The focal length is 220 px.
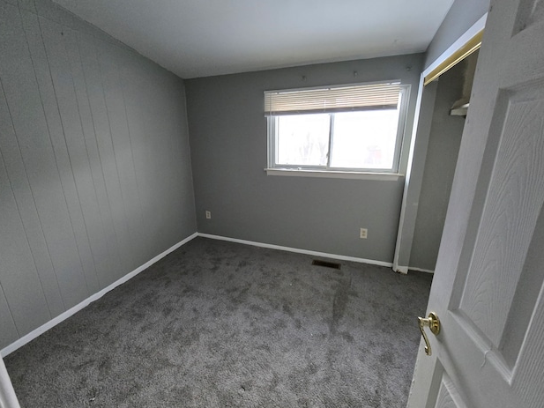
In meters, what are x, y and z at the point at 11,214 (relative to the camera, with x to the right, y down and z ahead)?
(-1.78, 0.07, 1.47)

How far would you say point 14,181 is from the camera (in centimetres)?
147

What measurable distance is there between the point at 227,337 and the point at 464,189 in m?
1.71

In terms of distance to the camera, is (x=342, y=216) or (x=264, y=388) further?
(x=342, y=216)

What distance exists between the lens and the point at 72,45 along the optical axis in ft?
5.65

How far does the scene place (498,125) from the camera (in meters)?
0.49

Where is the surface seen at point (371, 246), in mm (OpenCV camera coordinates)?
(1178, 501, 2605)

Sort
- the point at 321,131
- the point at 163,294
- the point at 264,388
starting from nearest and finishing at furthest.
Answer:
the point at 264,388 < the point at 163,294 < the point at 321,131

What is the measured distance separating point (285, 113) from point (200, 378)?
2.53 m

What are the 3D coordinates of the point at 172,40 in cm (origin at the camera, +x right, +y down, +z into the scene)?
(-92, -151, 202)

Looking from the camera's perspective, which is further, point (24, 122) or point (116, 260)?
point (116, 260)

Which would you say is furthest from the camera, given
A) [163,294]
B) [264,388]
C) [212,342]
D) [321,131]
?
[321,131]

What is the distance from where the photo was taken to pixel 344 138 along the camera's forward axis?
2.49 meters

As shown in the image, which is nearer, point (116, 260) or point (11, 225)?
point (11, 225)

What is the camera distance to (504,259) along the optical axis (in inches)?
17.8

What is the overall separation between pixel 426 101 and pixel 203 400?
111 inches

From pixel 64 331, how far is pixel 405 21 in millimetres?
3515

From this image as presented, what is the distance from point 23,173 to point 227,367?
1.92 m

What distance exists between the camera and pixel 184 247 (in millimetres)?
3072

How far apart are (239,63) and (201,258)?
2338mm

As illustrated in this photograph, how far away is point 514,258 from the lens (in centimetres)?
43

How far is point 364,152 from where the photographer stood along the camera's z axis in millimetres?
2469

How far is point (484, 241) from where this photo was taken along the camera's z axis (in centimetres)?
52
